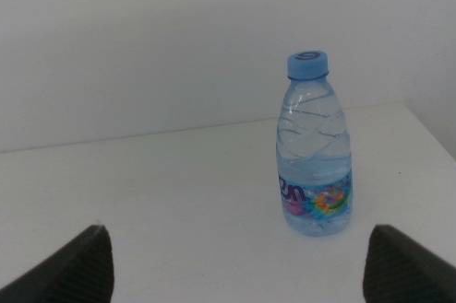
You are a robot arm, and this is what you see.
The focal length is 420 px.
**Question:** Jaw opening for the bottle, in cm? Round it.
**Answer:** 6

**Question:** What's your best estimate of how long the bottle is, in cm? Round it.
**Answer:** 16

